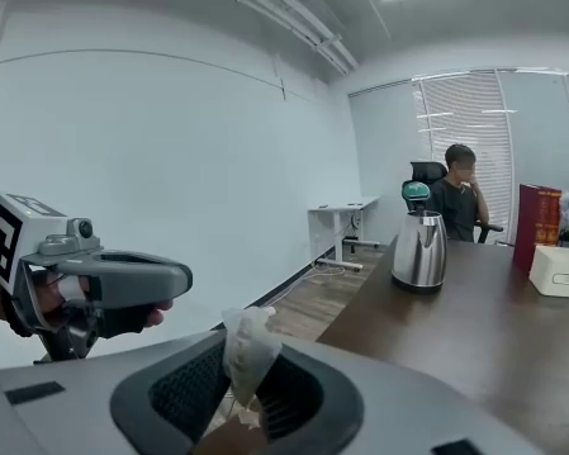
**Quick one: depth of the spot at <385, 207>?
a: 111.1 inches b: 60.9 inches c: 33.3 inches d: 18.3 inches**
a

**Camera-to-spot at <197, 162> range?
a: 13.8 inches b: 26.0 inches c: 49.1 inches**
c

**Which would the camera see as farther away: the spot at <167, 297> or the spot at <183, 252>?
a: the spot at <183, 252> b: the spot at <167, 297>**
a

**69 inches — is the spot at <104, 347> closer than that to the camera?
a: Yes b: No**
a

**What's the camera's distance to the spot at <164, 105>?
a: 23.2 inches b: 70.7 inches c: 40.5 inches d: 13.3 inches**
c

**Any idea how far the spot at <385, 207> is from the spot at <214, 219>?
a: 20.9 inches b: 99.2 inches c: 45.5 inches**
b

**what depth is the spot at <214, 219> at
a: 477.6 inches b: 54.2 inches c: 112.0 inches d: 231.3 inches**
b

